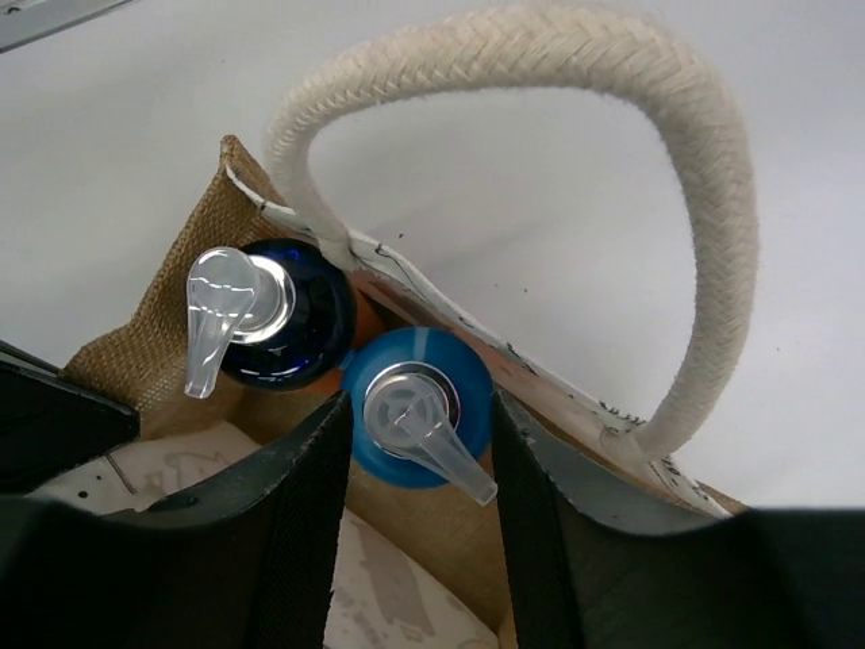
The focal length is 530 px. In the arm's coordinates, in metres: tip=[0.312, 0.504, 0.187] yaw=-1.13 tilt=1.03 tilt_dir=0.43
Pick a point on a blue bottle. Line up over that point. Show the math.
Blue bottle: pixel (419, 384)
Spot straight below the gripper: (419, 400)
Gap right in the picture ≈ 0.000 m
Gap up in the picture ≈ 0.004 m
Picture right, in the arm's axes = (cos(yaw), sin(yaw)) = (cos(-1.13), sin(-1.13)) = (0.427, -0.904)
Picture up, in the arm's axes = (-sin(yaw), cos(yaw)) = (0.904, 0.427)
Move = gap right × picture right + gap up × picture up = 0.000 × (0.427, -0.904) + 0.004 × (0.904, 0.427) = (0.004, 0.002) m
Goal = tip + move = (0.312, 0.504) + (0.004, 0.002) = (0.316, 0.506) m
Length of the move = √(0.004² + 0.002²) = 0.004 m
Lined up before the move (within 0.02 m)? 0.004 < 0.02, so yes
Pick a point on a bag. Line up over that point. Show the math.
Bag: pixel (599, 50)
Spot straight below the gripper: (419, 400)
Gap right in the picture ≈ 0.021 m
Gap up in the picture ≈ 0.038 m
Picture right, in the arm's axes = (cos(yaw), sin(yaw)) = (cos(-1.13), sin(-1.13)) = (0.427, -0.904)
Picture up, in the arm's axes = (-sin(yaw), cos(yaw)) = (0.904, 0.427)
Move = gap right × picture right + gap up × picture up = 0.021 × (0.427, -0.904) + 0.038 × (0.904, 0.427) = (0.043, -0.003) m
Goal = tip + move = (0.312, 0.504) + (0.043, -0.003) = (0.355, 0.501) m
Length of the move = √(0.043² + (-0.003)²) = 0.043 m
Lined up before the move (within 0.02 m)? 0.043 ≥ 0.02, so no
